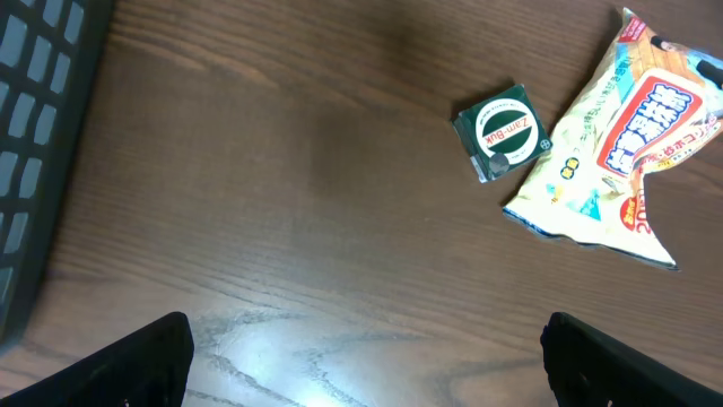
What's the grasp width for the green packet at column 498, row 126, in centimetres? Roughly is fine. 7 cm
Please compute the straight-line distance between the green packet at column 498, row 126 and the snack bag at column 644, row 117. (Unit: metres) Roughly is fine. 0.11 m
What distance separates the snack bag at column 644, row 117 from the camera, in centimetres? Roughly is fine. 28 cm
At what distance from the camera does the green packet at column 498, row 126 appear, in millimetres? 306 mm
